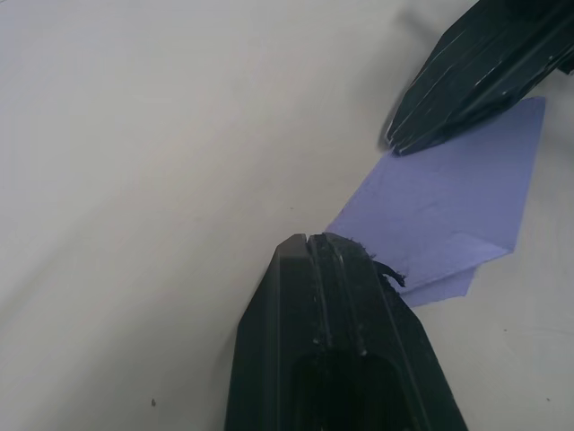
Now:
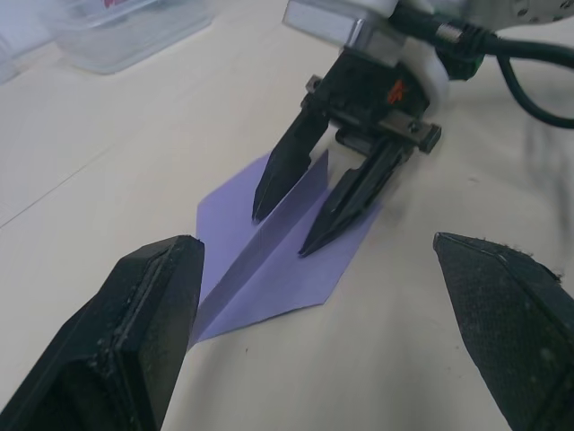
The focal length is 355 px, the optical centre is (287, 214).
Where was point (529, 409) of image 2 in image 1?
on the gripper
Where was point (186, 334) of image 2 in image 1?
on the gripper
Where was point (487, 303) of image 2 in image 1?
on the gripper
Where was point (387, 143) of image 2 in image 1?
moved
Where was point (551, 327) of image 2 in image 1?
on the gripper
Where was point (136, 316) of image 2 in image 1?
on the gripper
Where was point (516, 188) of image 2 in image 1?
out of view
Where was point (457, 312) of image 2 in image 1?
on the gripper
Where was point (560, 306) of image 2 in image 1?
on the gripper
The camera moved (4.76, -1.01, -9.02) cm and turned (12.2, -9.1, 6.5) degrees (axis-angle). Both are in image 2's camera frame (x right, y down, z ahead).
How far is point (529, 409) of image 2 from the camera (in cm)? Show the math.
Same point in image 1: it moves with the camera, so can't triangulate
Estimated depth ~ 6.4 cm
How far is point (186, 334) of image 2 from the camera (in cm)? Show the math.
Same point in image 1: it moves with the camera, so can't triangulate
Estimated depth ~ 8.4 cm
